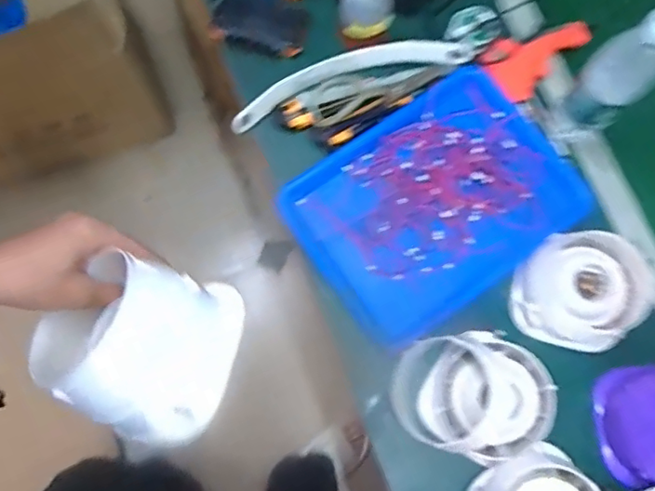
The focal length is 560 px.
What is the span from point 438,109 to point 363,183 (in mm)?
144

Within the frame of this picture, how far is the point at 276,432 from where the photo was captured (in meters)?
1.234

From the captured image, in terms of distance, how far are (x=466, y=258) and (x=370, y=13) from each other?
13.21 inches

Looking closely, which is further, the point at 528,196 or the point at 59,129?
the point at 59,129

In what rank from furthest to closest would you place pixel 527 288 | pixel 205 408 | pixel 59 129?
pixel 59 129 > pixel 527 288 > pixel 205 408

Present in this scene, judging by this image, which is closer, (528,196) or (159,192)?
(528,196)

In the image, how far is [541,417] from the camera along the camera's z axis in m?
0.622

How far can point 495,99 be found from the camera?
0.738 meters

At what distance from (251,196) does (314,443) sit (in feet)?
2.132

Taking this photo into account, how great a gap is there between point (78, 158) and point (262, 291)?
0.608 metres

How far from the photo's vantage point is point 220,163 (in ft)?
4.976

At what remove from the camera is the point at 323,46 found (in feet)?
2.436

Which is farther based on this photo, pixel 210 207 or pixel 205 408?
pixel 210 207

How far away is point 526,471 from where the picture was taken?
0.568 meters

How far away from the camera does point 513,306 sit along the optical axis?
671mm

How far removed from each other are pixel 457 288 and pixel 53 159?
3.958ft

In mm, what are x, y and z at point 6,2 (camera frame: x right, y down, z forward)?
(-749, -568, 1327)

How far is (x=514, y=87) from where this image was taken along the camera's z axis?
734mm

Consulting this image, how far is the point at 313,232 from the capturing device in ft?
2.298

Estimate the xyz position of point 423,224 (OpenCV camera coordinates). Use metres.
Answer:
(0.123, -0.027, 0.710)

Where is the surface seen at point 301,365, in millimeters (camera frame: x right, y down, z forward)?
(-56, 267, 1244)

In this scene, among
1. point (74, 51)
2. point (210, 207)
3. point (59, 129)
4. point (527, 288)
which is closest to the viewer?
point (527, 288)

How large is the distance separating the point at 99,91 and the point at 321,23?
744 millimetres
